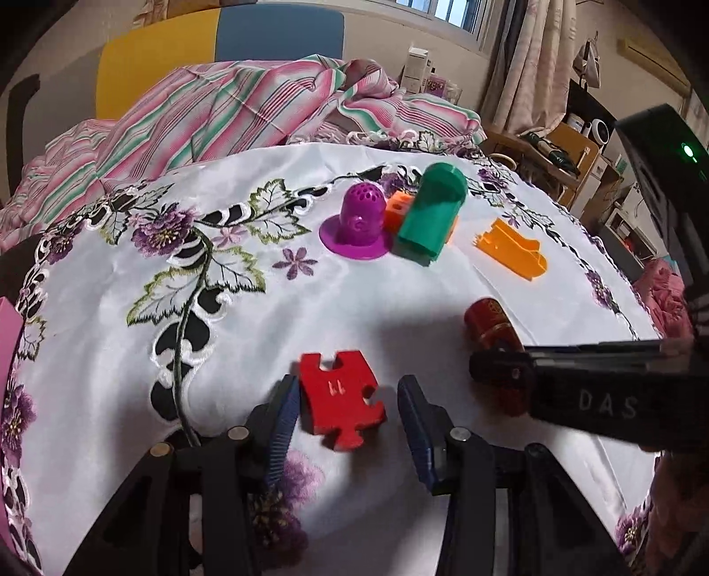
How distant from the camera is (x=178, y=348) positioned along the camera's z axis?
0.127 metres

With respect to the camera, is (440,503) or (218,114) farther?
(218,114)

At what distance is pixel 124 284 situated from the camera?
14.3cm

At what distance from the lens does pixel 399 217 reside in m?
0.200

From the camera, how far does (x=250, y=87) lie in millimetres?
307

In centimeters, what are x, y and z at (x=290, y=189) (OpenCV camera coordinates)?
(-5.5, -11.3, 23.4)

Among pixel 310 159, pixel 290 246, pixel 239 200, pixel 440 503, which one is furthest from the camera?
pixel 310 159

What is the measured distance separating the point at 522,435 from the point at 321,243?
18.6cm

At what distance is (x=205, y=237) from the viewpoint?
0.182 meters

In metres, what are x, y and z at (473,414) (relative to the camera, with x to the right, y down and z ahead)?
(0.068, 0.057, 0.129)

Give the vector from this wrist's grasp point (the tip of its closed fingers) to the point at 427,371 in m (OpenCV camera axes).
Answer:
(0.044, -0.001, 0.013)

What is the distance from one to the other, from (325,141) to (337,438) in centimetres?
38.4

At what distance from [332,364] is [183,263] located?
0.411 ft

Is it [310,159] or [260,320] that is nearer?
[260,320]

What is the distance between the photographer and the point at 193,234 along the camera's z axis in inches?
7.15

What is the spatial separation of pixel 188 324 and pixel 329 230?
0.124 m

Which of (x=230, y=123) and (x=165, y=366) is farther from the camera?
(x=230, y=123)

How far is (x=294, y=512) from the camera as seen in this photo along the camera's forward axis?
0.293 ft

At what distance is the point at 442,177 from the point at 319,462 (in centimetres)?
18.9

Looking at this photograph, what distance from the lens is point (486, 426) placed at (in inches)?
4.90

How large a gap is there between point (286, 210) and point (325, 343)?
5.00 inches

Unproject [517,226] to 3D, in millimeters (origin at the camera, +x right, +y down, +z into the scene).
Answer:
(207, -102, 276)

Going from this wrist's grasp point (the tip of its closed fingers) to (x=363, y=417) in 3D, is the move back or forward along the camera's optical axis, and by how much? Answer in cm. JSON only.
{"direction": "back", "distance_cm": 2.0}

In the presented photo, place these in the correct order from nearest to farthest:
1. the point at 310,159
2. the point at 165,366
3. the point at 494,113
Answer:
1. the point at 165,366
2. the point at 310,159
3. the point at 494,113

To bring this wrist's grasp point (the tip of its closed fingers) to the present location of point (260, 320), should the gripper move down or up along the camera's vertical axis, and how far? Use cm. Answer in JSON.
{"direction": "up", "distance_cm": 2.9}

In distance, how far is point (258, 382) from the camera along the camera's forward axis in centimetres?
12.5

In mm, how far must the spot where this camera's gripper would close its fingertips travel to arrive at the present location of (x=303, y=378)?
23
